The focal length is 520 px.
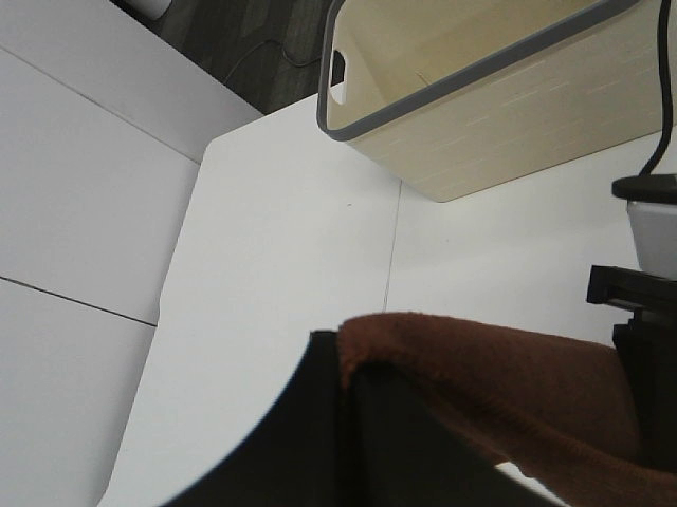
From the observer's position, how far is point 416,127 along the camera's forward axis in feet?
1.85

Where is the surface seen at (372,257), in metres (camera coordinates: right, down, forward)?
(0.053, 0.039, 0.759)

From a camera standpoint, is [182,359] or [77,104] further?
[77,104]

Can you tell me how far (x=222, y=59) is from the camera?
3501 mm

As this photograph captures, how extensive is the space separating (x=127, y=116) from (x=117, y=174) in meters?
0.16

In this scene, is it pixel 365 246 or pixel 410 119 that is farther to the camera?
pixel 365 246

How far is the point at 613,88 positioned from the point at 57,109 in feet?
3.41

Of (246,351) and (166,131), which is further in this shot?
(166,131)

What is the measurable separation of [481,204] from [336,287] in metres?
0.25

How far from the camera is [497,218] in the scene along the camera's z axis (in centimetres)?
64.5

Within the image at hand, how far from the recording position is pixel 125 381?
41.92 inches

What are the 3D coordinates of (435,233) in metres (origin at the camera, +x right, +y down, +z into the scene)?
(0.132, 0.005, 0.700)

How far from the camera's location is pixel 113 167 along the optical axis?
1163 millimetres

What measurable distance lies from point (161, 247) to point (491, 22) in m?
0.85

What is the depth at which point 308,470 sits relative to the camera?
0.07m

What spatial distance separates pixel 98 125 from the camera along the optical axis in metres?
1.16

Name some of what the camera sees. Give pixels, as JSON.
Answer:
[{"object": "towel", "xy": [508, 391]}]

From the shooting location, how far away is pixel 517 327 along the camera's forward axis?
1.871 ft
